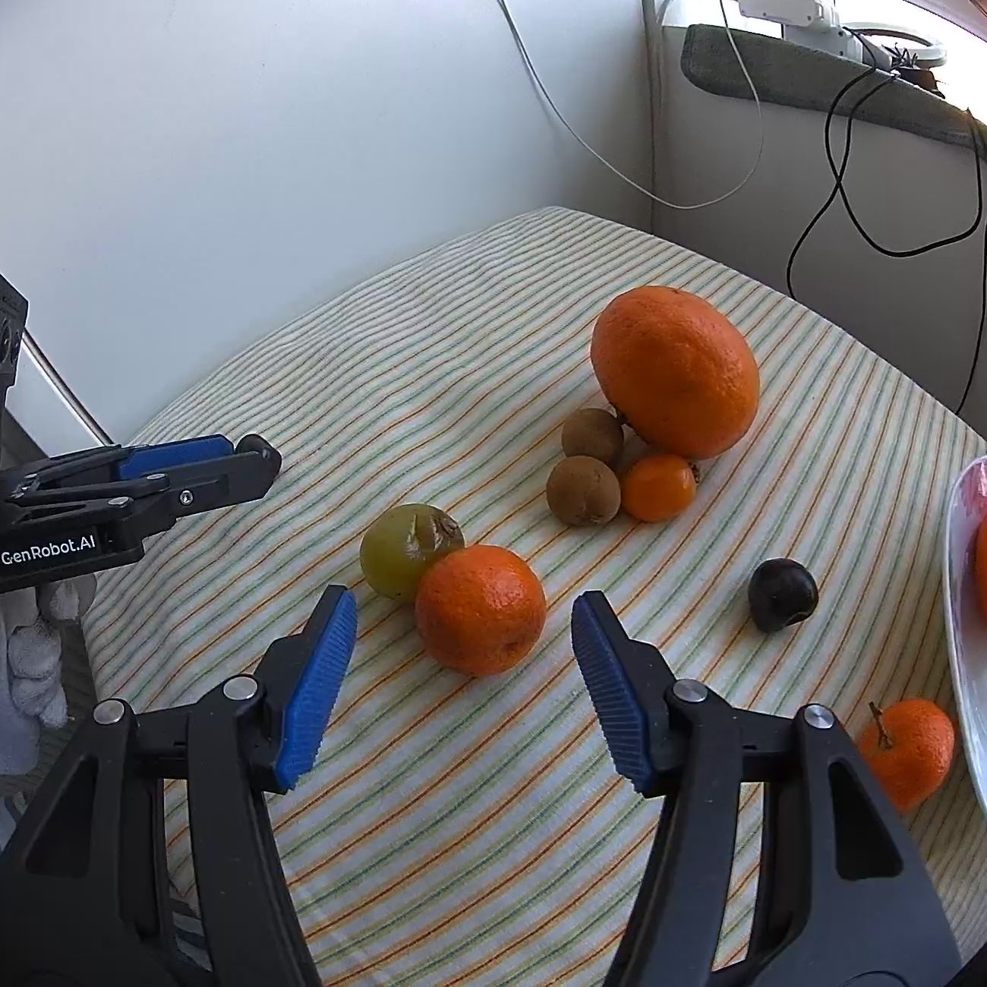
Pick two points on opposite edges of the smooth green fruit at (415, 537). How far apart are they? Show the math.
Real size ≈ 3.4 cm
Edge pixels: (369, 586), (442, 510)
Size in the image = √((442 - 369)² + (586 - 510)²) = 105 px
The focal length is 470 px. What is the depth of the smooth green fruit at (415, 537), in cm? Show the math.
Depth = focal length · real size / size in the image = 470 · 3.4 / 105 = 15.2 cm
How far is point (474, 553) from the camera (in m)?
0.130
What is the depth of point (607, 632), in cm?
9.3
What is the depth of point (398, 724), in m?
0.131
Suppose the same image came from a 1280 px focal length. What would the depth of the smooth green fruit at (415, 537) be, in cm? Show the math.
Depth = focal length · real size / size in the image = 1280 · 3.4 / 105 = 41.4 cm
